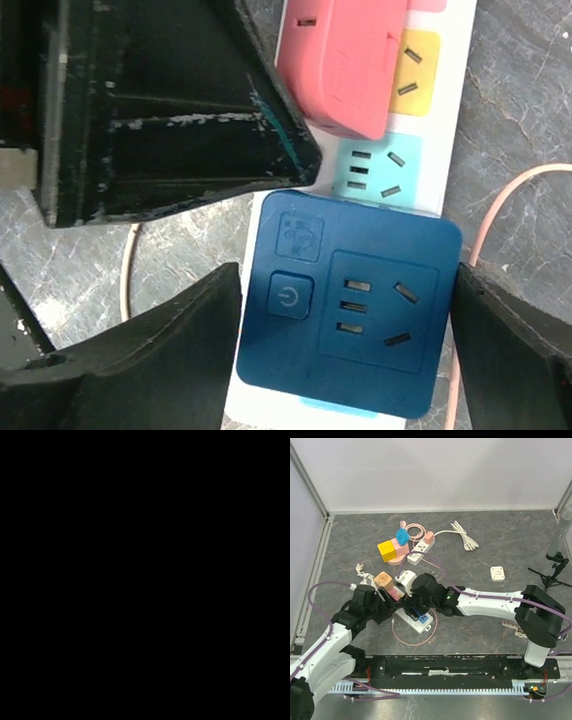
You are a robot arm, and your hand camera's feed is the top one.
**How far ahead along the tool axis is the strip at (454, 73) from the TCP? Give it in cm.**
8 cm

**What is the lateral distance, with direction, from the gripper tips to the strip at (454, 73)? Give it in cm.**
right: 4 cm

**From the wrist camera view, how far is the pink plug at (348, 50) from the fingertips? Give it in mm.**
69 mm

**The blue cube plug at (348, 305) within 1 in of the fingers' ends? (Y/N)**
Y

